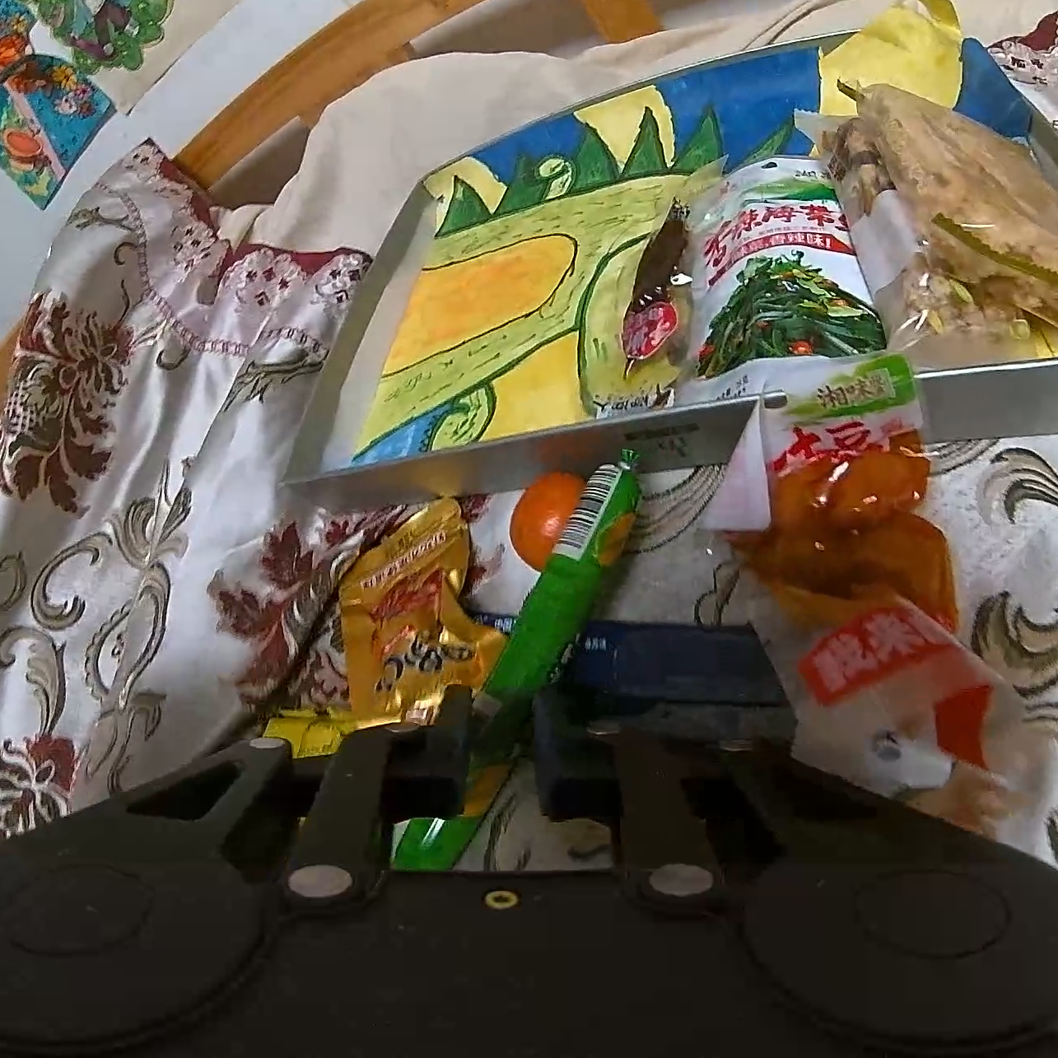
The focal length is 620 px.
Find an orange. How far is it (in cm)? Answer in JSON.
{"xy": [542, 510], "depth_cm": 20.3}
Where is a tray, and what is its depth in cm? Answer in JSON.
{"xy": [1013, 405], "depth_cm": 11.9}
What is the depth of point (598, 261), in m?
0.268
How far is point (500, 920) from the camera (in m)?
0.051
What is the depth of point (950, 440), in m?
0.139
